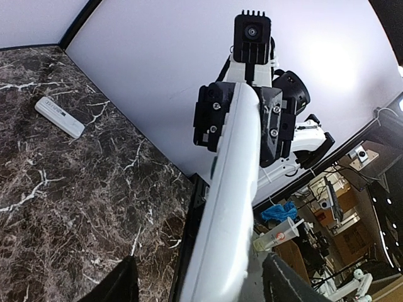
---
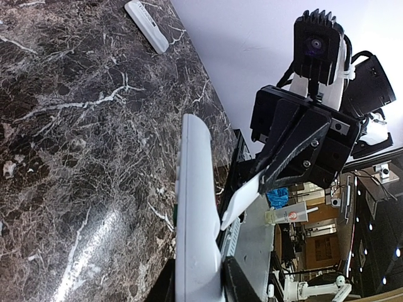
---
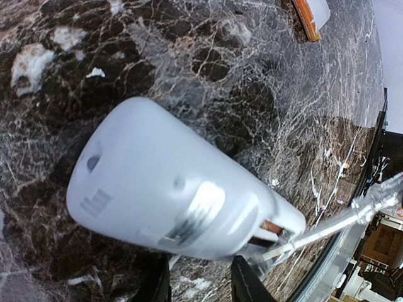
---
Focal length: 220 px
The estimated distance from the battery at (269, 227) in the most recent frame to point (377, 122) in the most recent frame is 46.6 centimeters.
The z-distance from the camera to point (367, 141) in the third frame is 31.3 centimeters.
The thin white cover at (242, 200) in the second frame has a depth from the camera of 13.1 centimeters.
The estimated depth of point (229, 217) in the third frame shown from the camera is 7.3 centimeters.
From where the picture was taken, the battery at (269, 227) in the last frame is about 9.3 centimeters away.
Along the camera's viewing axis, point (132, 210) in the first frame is 46.0 centimeters out.
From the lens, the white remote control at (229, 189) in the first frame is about 8.1 centimeters away.
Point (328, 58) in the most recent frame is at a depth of 15.5 centimeters.
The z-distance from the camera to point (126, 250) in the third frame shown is 8.1 centimeters.
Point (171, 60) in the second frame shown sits 46.2 centimeters from the camera.
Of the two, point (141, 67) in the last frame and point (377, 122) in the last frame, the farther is point (377, 122) in the last frame.
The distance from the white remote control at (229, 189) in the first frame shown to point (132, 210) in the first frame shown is 42.6 centimeters.
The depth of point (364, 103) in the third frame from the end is 62.4 centimeters.
